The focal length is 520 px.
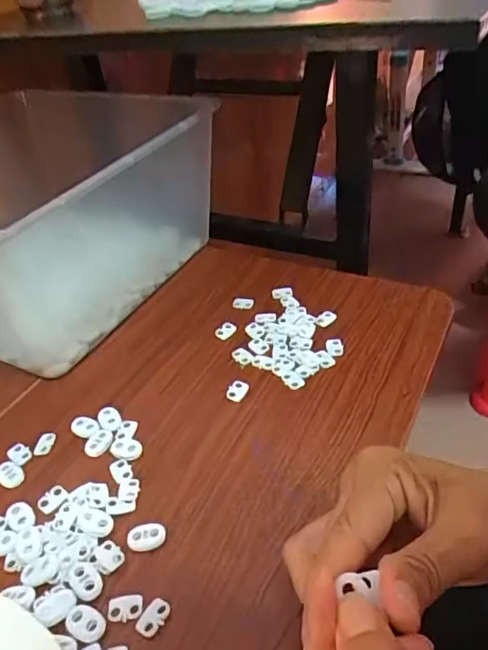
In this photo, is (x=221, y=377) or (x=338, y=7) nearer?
(x=221, y=377)

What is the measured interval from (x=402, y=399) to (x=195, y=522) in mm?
169

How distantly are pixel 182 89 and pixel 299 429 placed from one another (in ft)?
1.19

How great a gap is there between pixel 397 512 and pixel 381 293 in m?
0.27

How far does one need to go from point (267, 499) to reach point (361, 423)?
87mm

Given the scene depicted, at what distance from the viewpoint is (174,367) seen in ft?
1.43

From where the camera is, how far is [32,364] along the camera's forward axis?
0.43m

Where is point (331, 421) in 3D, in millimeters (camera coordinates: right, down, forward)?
(61, 68, 367)

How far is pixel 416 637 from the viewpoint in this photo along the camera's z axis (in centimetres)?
18.2

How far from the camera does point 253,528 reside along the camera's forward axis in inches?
12.26

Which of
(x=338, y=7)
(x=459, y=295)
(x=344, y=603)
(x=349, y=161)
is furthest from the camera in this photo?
(x=459, y=295)

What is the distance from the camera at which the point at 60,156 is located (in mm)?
676

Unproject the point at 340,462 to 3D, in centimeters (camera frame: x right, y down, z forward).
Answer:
(6.3, 9.0, 34.0)

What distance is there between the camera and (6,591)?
290 millimetres

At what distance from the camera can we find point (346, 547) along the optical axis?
8.28 inches

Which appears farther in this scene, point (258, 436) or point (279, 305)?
point (279, 305)

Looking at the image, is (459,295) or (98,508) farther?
(459,295)

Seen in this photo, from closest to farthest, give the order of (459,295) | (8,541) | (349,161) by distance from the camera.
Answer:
(8,541) → (349,161) → (459,295)

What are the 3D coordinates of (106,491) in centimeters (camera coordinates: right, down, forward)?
(-9.0, 10.9, 33.8)

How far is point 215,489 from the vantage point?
0.33 m

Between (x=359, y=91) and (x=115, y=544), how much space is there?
47.3 cm

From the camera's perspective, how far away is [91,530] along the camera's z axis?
12.42 inches

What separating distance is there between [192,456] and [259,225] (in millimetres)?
377
